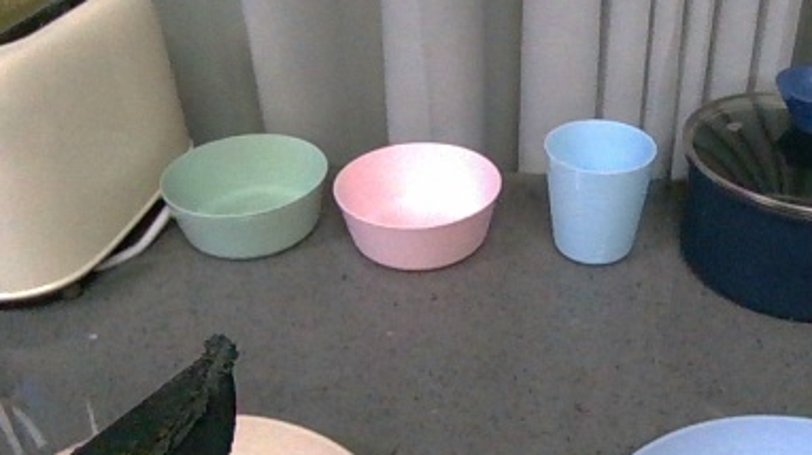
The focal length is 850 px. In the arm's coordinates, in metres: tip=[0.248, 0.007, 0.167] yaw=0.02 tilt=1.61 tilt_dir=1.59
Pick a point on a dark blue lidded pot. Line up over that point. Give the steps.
Dark blue lidded pot: at (810, 200)
Going straight down, the gripper lands: below the picture
Gap right in the picture ~ 0.166 m
Gap up in the picture ~ 0.363 m
Picture right, in the arm's axes = (cos(yaw), sin(yaw)) = (cos(0.02), sin(0.02)) = (1.000, 0.020)
Picture up, in the arm's axes = (-sin(yaw), cos(yaw)) = (-0.020, 1.000)
Move = gap right * picture right + gap up * picture up = 0.166 * (1.000, 0.020) + 0.363 * (-0.020, 1.000) = (0.159, 0.366) m
Goal = tip + move = (0.248, 0.007) + (0.159, 0.366) = (0.407, 0.373) m
Length of the move = sqrt(0.159**2 + 0.366**2) = 0.399 m
Lined up already (within 0.02 m)? 0.399 >= 0.02, so no
